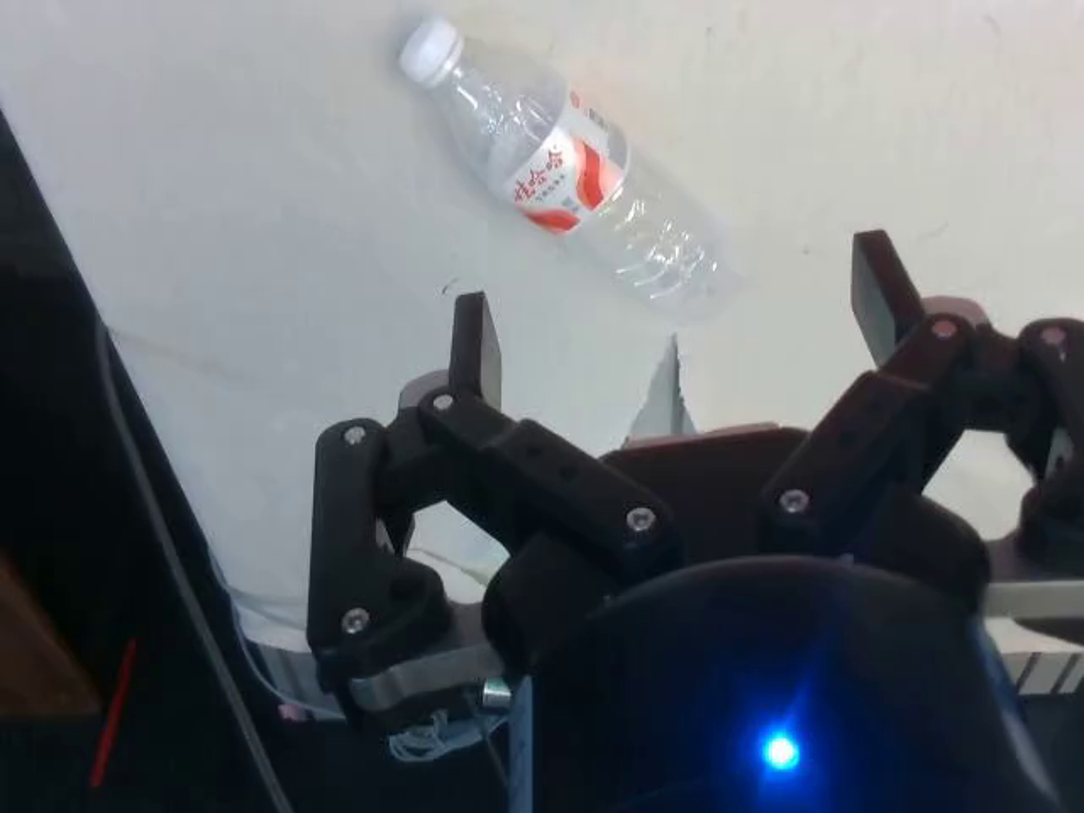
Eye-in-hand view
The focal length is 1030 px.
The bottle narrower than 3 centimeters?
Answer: nope
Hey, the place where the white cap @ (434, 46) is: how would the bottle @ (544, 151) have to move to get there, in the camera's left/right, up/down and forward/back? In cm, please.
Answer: 5.8 left, 6.0 up, 2.1 forward
